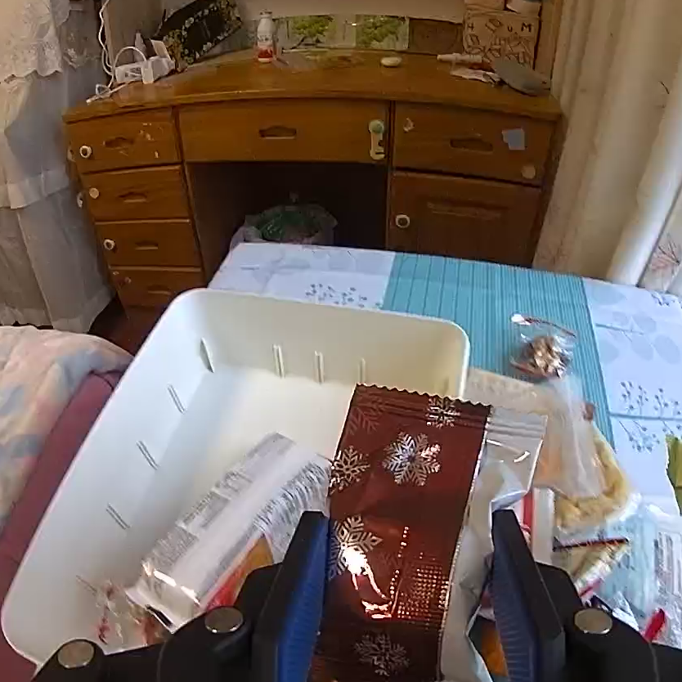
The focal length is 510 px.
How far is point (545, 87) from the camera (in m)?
0.949
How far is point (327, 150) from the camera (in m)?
0.983
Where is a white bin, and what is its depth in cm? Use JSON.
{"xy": [273, 345], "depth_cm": 42.9}
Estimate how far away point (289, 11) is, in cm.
113.1
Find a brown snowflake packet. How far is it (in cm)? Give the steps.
Pixel: (396, 541)
Opposite edges: (333, 533), (455, 556)
Size in pixels = sqrt((455 - 333)^2 + (556 - 533)^2) = 124 px
Actual size: about 2.8 cm
Distance = focal length * actual size / size in pixels = 510 * 2.8 / 124 = 11.5 cm
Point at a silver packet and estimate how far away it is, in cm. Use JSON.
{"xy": [232, 525], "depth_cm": 29.6}
